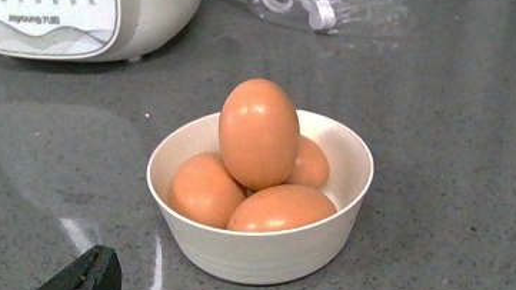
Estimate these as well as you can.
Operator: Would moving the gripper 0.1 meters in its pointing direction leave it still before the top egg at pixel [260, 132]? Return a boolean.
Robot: True
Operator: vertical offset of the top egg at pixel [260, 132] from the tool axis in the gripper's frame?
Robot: Go 72 millimeters down.
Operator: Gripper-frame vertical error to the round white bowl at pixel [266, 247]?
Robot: Go 107 millimeters down.
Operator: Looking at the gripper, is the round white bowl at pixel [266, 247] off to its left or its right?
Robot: From what I can see, left.
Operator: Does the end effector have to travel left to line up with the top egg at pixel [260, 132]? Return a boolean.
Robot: True
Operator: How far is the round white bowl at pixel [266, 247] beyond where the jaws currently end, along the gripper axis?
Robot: About 125 millimeters, forward only.
